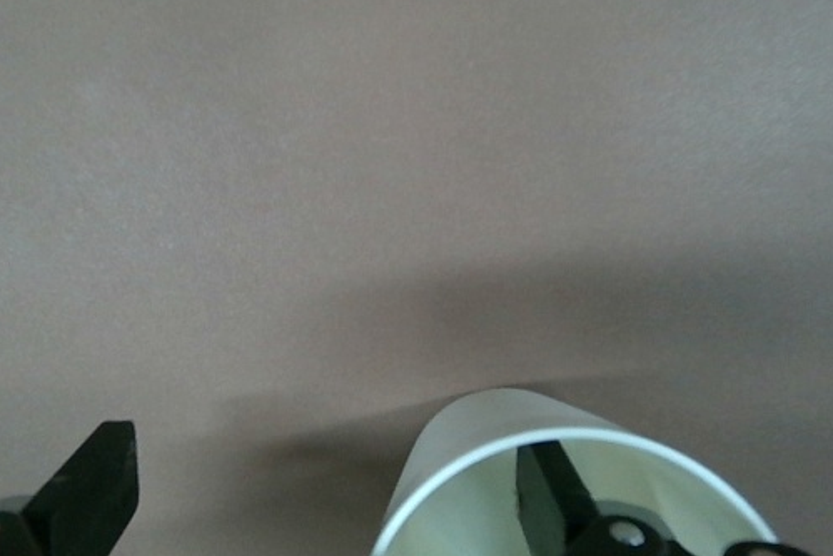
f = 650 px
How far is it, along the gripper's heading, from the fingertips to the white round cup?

1.9 centimetres

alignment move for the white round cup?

right by 3.4 centimetres; down by 3.7 centimetres

